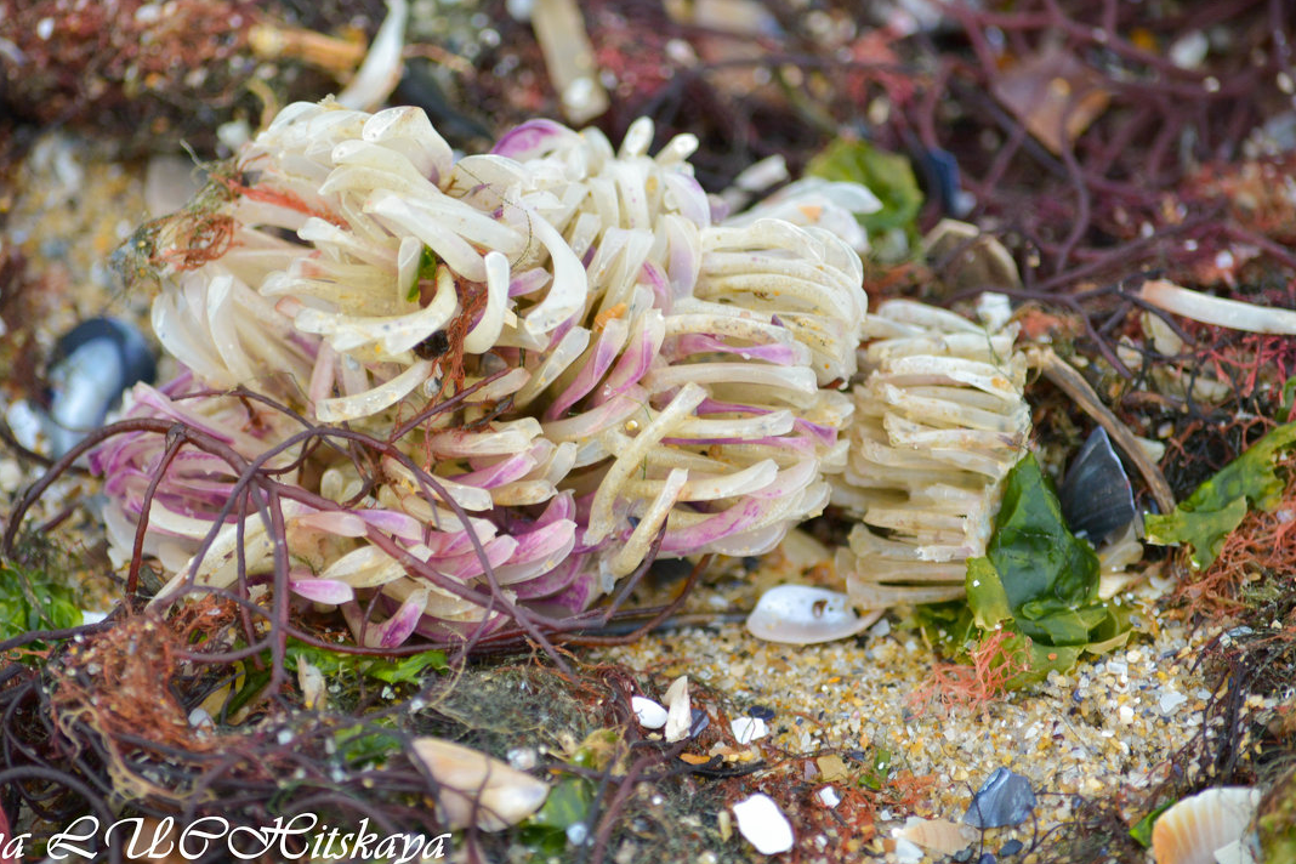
The true length of the small white shell at (805, 615), not its pixel size, is 1.3 cm.
Straight-line distance, the dark blue mussel shell at (92, 376) to the broken shell fragment at (477, 785): 7.5 cm.
Relative to the camera, the green algae leaf at (1036, 587) sits at a depth of 14.5 cm.
A grasp on the green algae leaf at (1036, 587) requires a jaw opening of about 1.7 cm.
